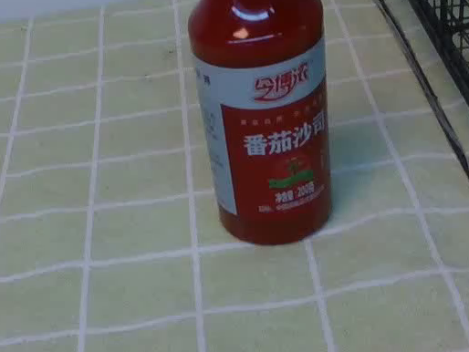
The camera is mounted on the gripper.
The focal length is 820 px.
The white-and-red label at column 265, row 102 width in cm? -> Maybe 4.7 centimeters.
